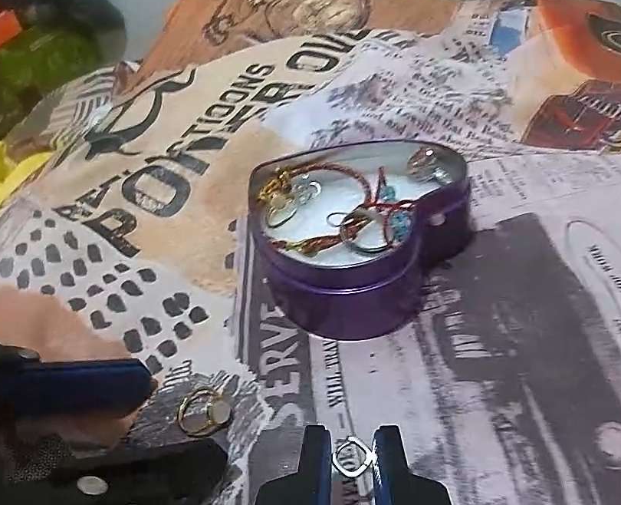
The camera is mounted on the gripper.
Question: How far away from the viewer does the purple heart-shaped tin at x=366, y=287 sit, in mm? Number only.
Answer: 161

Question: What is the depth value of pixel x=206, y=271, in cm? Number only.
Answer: 22.0

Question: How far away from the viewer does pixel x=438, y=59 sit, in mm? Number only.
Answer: 339

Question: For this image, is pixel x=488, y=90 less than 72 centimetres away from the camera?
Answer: Yes.

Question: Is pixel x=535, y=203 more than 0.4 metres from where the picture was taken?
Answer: No.

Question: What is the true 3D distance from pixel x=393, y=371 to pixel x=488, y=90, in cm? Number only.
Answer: 24.6

